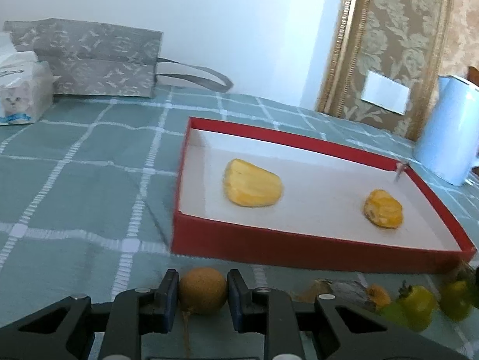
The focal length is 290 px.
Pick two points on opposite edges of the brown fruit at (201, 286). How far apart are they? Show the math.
Real span ≈ 2.6 cm
Endpoints: (199, 266), (205, 315)
Span in pixels = √((205 - 199)² + (315 - 266)²) = 49 px
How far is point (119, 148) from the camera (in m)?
0.309
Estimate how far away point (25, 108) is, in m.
0.317
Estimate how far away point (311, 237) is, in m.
0.181
